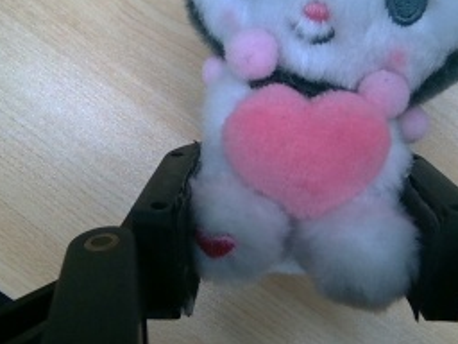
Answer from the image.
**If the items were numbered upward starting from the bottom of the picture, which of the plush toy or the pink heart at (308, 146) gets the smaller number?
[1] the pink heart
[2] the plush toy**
1

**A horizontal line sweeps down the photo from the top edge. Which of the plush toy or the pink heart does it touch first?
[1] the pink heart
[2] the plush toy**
2

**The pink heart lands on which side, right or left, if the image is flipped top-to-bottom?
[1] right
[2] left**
1

